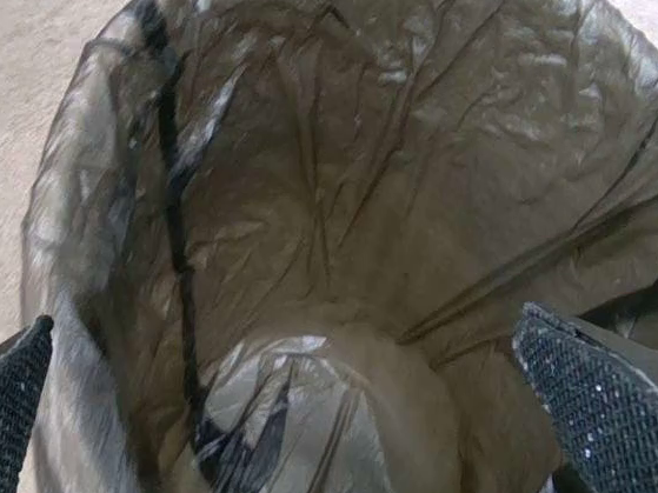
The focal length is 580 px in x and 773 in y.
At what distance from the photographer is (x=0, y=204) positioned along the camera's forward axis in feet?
1.432

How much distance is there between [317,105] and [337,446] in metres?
0.187

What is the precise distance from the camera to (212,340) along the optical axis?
0.388m

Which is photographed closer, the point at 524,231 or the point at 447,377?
the point at 524,231

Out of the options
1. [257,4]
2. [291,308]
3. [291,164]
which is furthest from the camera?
[291,308]

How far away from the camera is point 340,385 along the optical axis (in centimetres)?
41.8

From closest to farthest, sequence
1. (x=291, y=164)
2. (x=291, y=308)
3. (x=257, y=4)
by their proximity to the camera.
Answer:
(x=257, y=4) → (x=291, y=164) → (x=291, y=308)

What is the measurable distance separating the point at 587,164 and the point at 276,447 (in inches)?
9.23

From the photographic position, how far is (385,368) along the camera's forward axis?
0.422 m

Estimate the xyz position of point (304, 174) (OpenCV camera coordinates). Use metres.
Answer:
(-0.016, -0.032, 0.347)

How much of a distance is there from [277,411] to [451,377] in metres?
0.120

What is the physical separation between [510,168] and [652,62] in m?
0.073

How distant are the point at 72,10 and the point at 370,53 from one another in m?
0.387

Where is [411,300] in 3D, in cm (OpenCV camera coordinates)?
(5.3, 2.7, 39.4)

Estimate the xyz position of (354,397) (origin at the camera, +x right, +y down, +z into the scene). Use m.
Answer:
(0.018, 0.081, 0.416)

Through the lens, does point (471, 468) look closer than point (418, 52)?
No

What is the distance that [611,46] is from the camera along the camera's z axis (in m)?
0.242

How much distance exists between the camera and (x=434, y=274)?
1.216ft

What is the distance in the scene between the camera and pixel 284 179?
0.344 metres

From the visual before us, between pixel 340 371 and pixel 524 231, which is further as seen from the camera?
pixel 340 371

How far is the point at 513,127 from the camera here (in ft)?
0.933

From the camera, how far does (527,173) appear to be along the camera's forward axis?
0.290 m

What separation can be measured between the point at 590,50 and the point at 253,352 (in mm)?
256
